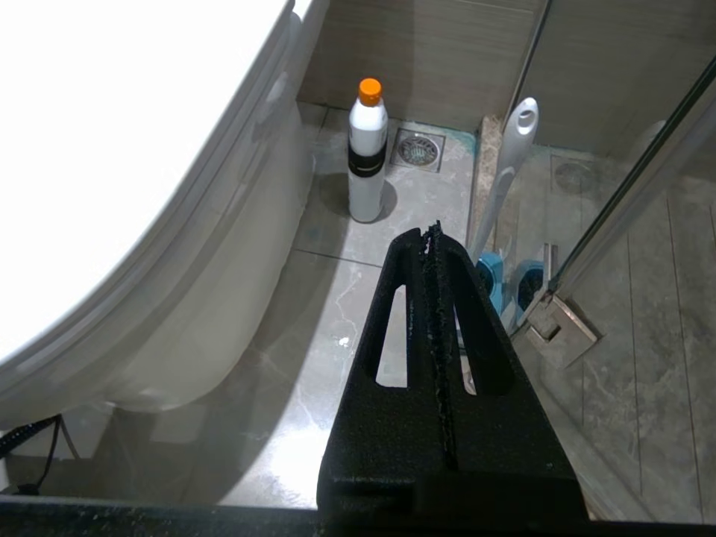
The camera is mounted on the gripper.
The cleaner near 366,152 or the point at 392,94, farther from camera?
=> The point at 392,94
Check whether the point at 303,157 lies at a greater depth than the point at 225,397. (yes/no)
=> Yes
Does the point at 306,360 or the point at 80,361 sit farther from the camera?
=> The point at 306,360
How much distance separates the camera from the point at 303,236? Spell it out.
=> Eighty-five centimetres
